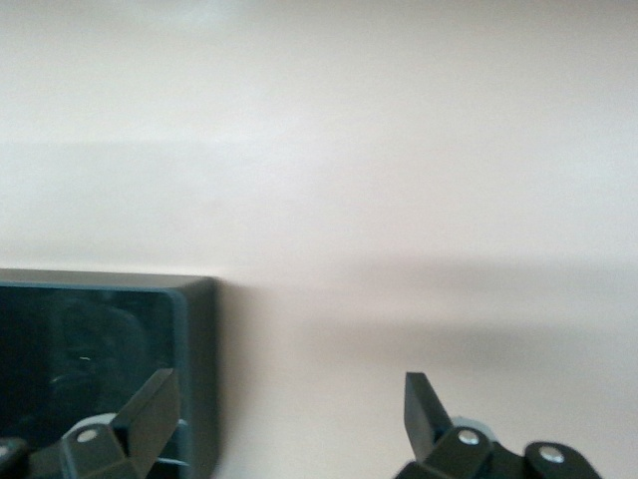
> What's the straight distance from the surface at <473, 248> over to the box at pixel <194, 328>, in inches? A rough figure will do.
10 in
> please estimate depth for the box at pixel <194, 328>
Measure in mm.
329 mm
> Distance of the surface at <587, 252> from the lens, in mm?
357 mm
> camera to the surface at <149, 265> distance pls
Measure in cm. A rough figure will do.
41 cm
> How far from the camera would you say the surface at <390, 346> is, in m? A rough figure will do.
0.39 m
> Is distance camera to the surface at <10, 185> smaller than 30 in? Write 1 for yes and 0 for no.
1
